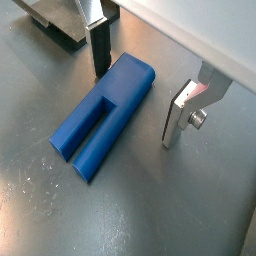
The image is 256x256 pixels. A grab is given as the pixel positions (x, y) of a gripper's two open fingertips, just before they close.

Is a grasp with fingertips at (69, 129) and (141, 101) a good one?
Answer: No

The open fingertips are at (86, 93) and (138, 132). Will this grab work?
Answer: Yes

